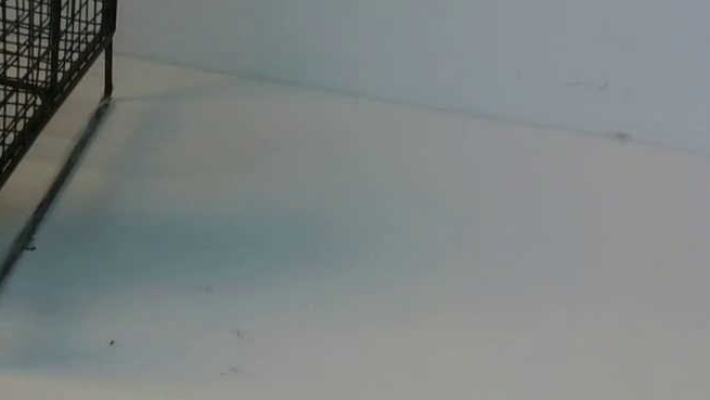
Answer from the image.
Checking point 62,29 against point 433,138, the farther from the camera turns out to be point 433,138.
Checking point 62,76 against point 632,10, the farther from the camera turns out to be point 632,10.
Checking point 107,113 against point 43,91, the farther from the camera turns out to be point 107,113.
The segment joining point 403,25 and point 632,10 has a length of 124 millimeters.
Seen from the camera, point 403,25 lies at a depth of 574 millimeters.
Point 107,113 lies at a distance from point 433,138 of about 182 millimeters.
